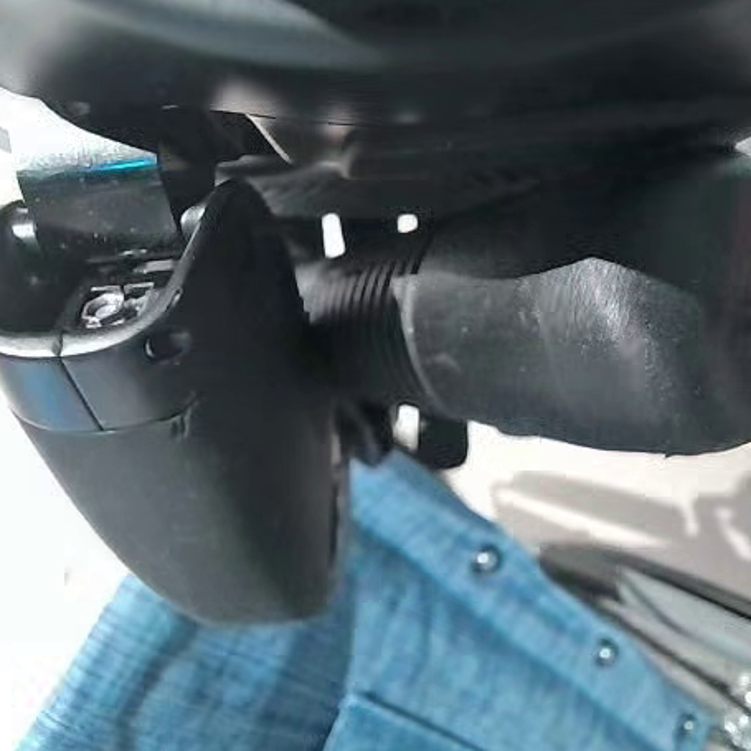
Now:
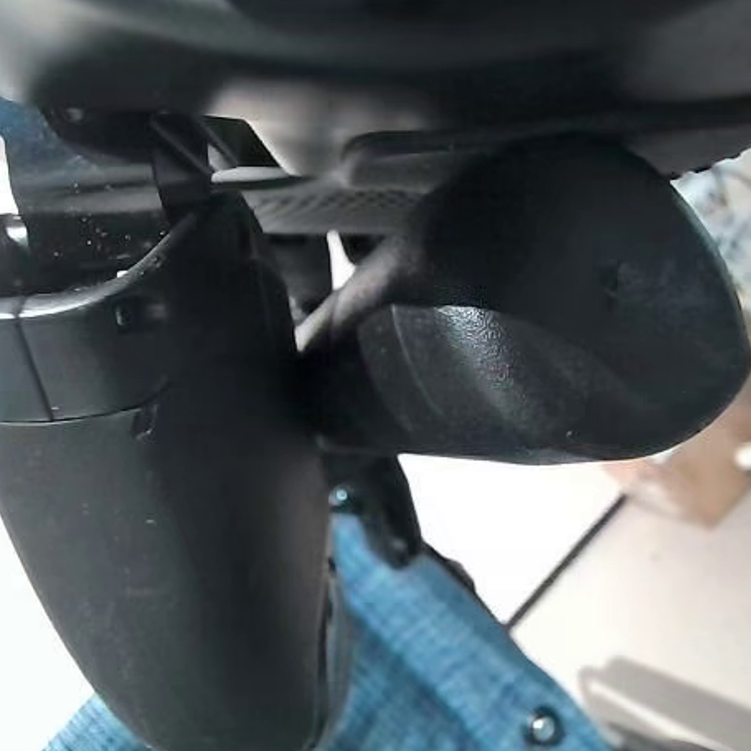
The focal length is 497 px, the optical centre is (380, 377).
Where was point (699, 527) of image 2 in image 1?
hidden
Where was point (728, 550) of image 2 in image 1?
hidden
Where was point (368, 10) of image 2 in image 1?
on the gripper
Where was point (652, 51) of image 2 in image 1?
on the gripper
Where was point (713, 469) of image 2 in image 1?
hidden
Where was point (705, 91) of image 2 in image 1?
on the gripper
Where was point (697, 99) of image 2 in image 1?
on the gripper
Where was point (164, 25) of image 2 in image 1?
on the gripper
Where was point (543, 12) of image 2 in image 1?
on the gripper
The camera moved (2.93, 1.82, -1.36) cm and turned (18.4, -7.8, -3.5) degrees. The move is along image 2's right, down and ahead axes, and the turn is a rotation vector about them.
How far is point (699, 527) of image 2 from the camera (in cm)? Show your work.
Same point in image 1: hidden, so can't triangulate
Estimated depth ≈ 109.8 cm
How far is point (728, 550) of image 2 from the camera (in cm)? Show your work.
Same point in image 1: hidden, so can't triangulate
Estimated depth ≈ 99.4 cm
